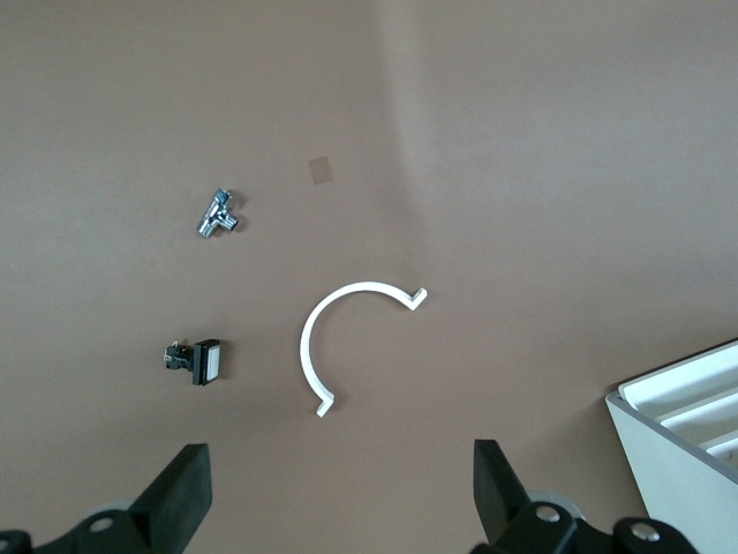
(1) How far apart, point to point, are the metal fitting at pixel (216,212) and the white curved strip at pixel (308,337)?
a: 18.5 cm b: 9.3 cm
Solution: a
(2) If I'm looking through this camera, how far away is the white curved strip at pixel (308,337)?
a: 54.3 cm b: 153.7 cm c: 91.4 cm
Solution: a
(3) Report the point-to-point distance between the spot at pixel (196,461) and the spot at pixel (377,264).
a: 79.3 cm b: 42.1 cm c: 22.4 cm d: 149.3 cm
Solution: b
(4) Looking at this photo, what's the depth of the metal fitting at pixel (216,212)?
a: 98.8 cm b: 52.9 cm
Solution: b
(5) What's the distance to the spot at pixel (377,264) from the camera position?
a: 27.9 cm b: 54.7 cm
Solution: b
(6) Estimate how far from the lens the spot at pixel (547,299) is.
a: 91.8 cm b: 55.2 cm
Solution: b
(7) What's the z-distance of the spot at pixel (257,181) from the camera?
a: 78.2 cm b: 113.5 cm c: 53.8 cm
Solution: c
